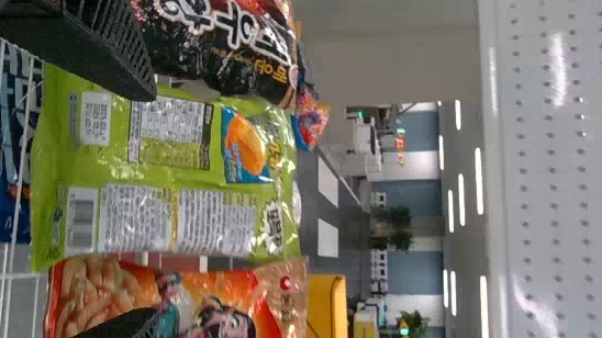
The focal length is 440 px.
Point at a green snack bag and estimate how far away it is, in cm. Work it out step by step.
Pixel: (176, 172)
Endpoints: (34, 167), (295, 157)
Apparent span = √((295 − 34)² + (167 − 157)²) = 261 px
Actual span ≈ 22.7 cm
Depth = focal length × actual span / apparent span = 440 × 22.7 / 261 = 38.3 cm
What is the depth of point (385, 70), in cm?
200.2
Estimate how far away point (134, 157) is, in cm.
33.8
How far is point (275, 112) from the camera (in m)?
0.438
